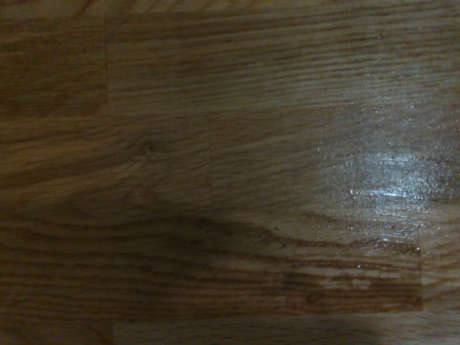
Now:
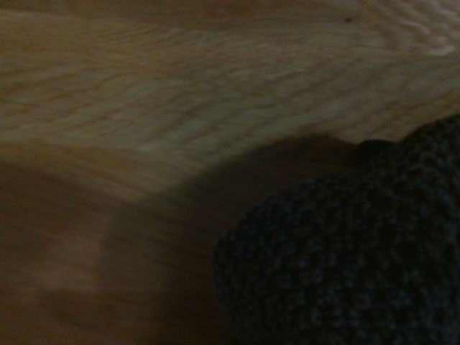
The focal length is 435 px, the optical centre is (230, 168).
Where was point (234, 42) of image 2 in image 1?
out of view
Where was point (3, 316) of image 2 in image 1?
out of view
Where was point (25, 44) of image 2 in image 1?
out of view
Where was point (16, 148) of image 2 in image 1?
out of view
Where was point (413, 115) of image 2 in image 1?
out of view
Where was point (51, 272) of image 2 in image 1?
out of view
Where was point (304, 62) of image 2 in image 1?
out of view
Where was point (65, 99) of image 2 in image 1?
out of view
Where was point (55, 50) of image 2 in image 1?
out of view
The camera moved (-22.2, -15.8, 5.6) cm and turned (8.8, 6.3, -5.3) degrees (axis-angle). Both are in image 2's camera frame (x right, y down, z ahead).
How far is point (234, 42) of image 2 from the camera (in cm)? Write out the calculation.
Same point in image 1: out of view, so can't triangulate
Depth by eye ~ 18.1 cm
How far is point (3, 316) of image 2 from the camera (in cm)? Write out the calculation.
Same point in image 1: out of view, so can't triangulate
Depth by eye ~ 15.2 cm
